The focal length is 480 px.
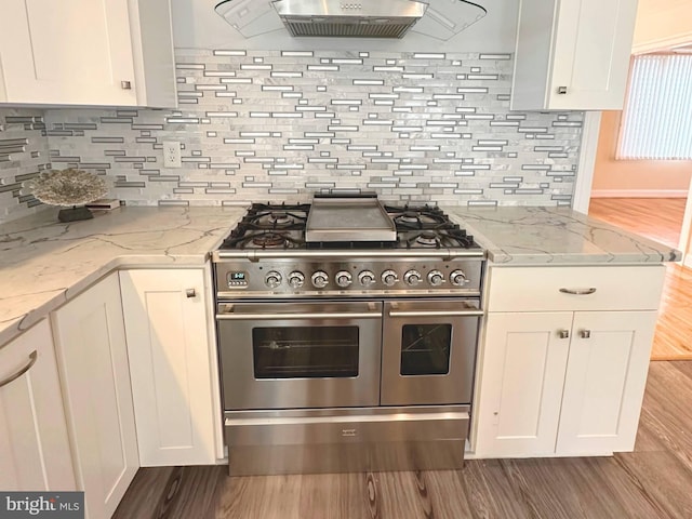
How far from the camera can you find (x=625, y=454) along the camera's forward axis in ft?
6.69

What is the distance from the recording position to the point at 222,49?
2.16 metres

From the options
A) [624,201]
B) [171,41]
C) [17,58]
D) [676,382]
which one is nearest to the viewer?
[17,58]

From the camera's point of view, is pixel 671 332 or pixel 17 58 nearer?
pixel 17 58

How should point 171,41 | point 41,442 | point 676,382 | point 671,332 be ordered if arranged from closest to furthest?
point 41,442 < point 171,41 < point 676,382 < point 671,332

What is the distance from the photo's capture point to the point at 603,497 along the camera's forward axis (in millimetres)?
1809

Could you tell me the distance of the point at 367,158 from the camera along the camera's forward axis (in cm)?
231

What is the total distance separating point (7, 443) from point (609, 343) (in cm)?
189

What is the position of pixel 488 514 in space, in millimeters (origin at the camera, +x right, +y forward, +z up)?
(511, 1726, -916)

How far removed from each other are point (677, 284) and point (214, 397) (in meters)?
3.97

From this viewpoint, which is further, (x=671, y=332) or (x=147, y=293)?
(x=671, y=332)

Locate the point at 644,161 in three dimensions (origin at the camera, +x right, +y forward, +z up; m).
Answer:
(5.11, 8.20, 1.67)

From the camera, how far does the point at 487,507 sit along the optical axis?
176 cm

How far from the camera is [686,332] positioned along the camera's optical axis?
315cm

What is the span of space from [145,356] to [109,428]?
0.26m

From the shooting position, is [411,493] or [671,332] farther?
[671,332]

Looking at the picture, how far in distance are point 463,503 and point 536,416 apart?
434 millimetres

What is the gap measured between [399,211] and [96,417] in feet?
4.73

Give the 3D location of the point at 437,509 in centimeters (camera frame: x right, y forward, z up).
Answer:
(33, 174, -91)

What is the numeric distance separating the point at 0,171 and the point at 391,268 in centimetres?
161

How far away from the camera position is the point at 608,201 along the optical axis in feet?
26.3

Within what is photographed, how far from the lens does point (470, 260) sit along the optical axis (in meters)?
1.70

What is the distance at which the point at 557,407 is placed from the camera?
1.86m
